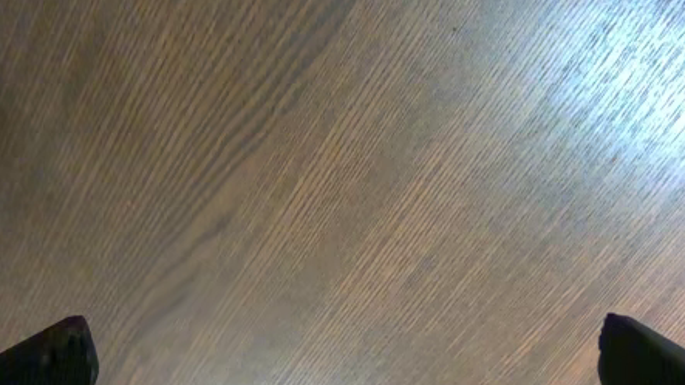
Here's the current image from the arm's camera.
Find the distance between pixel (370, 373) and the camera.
It's about 0.29 m away.
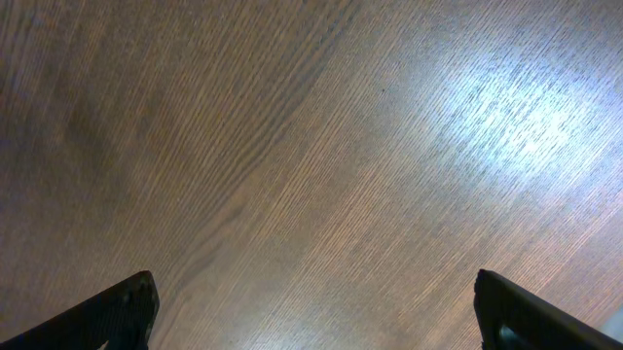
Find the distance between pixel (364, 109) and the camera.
It's about 0.23 m away.
